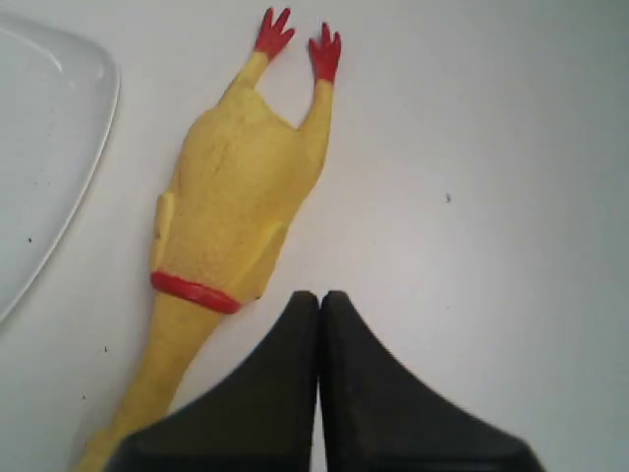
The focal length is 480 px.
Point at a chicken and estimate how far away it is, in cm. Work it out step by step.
Location: (248, 167)
Endpoints: (154, 224), (268, 279)
Span in pixels = √((268 - 154)² + (279 - 224)²) = 127 px
Physical span ≈ 7.4 cm
Distance from the camera = focal length × physical span / span in pixels = 480 × 7.4 / 127 = 28.0 cm
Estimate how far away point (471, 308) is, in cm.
32.4
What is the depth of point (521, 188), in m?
0.350
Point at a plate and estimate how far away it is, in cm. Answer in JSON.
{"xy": [60, 79], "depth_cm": 35.7}
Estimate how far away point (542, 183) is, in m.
0.351
